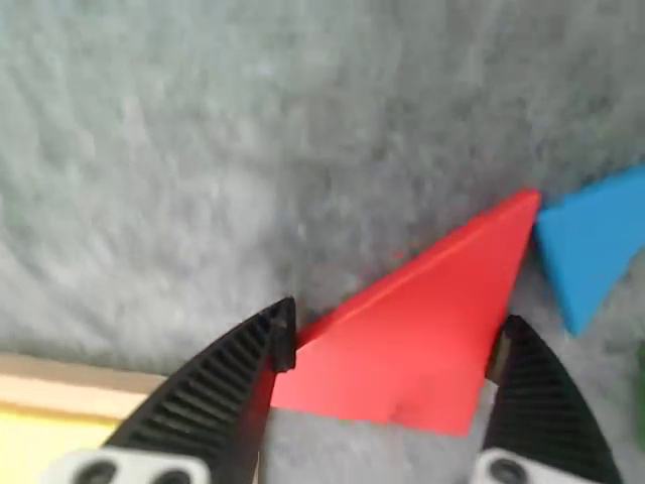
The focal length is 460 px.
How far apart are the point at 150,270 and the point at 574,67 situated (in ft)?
0.38

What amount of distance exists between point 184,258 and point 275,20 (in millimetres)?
65

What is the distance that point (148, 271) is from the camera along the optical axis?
0.13 meters

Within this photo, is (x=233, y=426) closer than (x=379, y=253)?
Yes

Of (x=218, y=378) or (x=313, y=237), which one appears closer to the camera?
(x=218, y=378)

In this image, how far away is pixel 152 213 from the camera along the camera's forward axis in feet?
0.40

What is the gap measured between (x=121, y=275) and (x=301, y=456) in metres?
0.08

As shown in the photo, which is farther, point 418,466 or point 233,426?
point 418,466

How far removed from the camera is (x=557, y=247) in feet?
0.35

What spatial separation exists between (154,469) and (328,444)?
0.08m

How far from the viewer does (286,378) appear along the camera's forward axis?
123 millimetres

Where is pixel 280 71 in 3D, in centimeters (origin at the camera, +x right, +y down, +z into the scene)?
(-0.9, -3.9, 10.7)

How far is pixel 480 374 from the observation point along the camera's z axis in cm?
11.9

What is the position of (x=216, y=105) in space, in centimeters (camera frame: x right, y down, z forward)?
(-2.5, -3.2, 11.1)

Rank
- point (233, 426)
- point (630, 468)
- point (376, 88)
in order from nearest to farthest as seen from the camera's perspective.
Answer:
point (233, 426) < point (376, 88) < point (630, 468)

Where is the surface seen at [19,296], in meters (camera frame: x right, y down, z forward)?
(-0.086, 0.018, 0.133)

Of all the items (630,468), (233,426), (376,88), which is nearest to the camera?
(233,426)

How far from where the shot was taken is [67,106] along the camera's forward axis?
11.6cm

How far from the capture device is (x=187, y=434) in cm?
8.1

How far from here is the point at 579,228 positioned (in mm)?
104

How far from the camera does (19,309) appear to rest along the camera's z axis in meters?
0.14

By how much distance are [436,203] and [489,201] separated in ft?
0.04

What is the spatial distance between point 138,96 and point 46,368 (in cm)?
8.1
